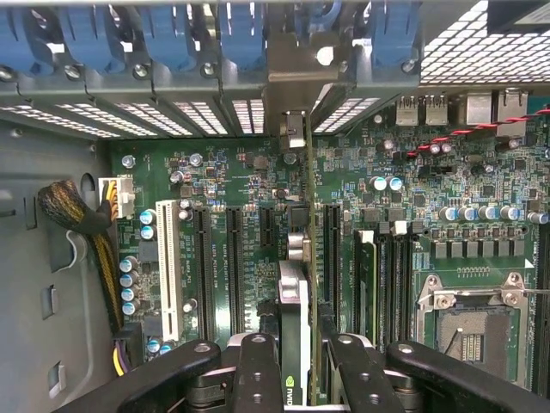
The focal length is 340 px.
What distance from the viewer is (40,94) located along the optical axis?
0.102 metres

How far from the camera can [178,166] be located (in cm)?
21.1

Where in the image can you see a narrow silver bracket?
[294, 131]

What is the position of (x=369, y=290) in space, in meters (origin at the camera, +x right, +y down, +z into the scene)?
(0.057, 0.048, 0.202)

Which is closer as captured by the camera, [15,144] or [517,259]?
[15,144]

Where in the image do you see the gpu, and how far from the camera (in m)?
[296, 301], 0.136 m

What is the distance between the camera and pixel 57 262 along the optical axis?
6.41 inches

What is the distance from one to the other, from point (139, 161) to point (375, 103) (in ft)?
0.485

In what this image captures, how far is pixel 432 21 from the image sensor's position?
105mm

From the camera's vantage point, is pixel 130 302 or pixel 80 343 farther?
pixel 130 302

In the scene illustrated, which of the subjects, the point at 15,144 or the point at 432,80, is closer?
the point at 15,144

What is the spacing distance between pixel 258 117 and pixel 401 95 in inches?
2.44

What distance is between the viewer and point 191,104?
0.399 ft

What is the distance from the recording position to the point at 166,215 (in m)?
0.201

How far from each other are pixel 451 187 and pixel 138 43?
7.79 inches

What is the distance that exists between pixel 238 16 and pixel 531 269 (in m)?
0.245

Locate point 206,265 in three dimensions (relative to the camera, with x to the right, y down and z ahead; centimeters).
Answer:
(-4.3, 3.5, 21.5)

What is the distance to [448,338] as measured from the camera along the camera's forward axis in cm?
22.4

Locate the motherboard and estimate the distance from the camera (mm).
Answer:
(233, 184), 213 mm

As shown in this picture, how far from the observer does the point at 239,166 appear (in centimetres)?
21.3

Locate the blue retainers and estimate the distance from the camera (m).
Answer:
[173, 35], 0.087 m
